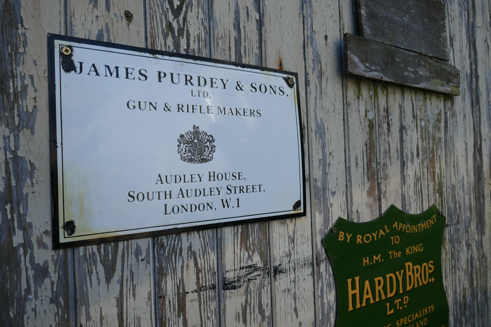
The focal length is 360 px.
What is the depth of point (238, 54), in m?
0.734
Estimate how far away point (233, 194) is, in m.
0.686
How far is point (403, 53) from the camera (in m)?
0.920
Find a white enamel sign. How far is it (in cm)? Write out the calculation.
Pixel: (168, 142)
Opposite edges: (52, 135), (301, 152)
Size in pixels = √((301 − 52)² + (152 − 135)²) = 250 px
Physical size ≈ 44.0 cm
Depth = focal length × physical size ÷ size in pixels = 360 × 44.0 ÷ 250 = 63.4 cm
